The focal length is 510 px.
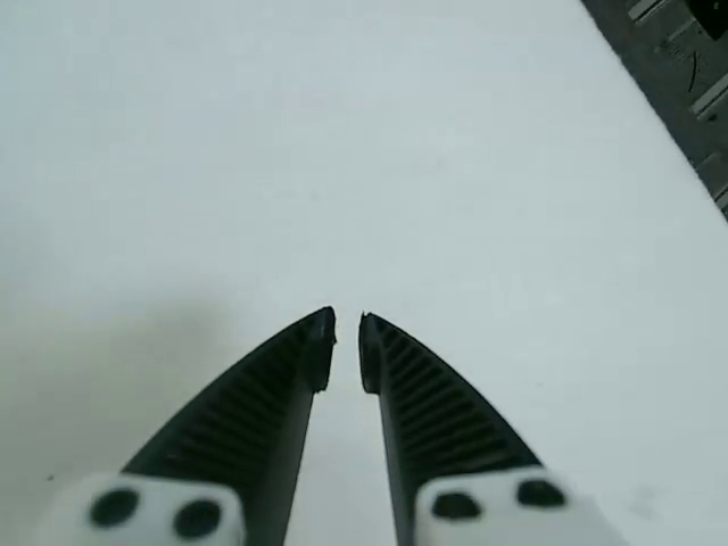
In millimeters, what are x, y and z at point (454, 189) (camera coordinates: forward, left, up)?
(221, -34, 36)

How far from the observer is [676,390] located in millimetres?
236

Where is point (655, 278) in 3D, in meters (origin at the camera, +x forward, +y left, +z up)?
(0.239, -0.130, -0.002)

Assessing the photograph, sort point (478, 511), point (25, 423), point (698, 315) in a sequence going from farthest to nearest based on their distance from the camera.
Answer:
point (698, 315)
point (25, 423)
point (478, 511)

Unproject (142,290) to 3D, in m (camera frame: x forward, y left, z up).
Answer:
(0.192, 0.087, -0.006)

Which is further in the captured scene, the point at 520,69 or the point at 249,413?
the point at 520,69

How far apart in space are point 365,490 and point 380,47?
0.600ft

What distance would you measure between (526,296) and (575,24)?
5.17 inches

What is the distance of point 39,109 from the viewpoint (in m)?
0.191

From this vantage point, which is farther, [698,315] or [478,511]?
[698,315]

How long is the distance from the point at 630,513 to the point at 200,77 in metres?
0.261

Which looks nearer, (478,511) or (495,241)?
(478,511)

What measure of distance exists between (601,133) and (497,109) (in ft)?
0.172

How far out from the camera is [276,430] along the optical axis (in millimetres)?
97

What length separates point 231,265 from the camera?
0.199 meters

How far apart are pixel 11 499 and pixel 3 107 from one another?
0.141 m

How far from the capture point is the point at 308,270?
205 millimetres

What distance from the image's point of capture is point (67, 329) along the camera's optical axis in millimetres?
186

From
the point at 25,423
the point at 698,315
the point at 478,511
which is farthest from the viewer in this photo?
the point at 698,315

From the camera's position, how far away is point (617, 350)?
9.11 inches

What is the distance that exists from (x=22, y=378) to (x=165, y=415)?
5.1 cm

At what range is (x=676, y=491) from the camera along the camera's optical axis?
9.19 inches

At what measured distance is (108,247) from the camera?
0.191 m
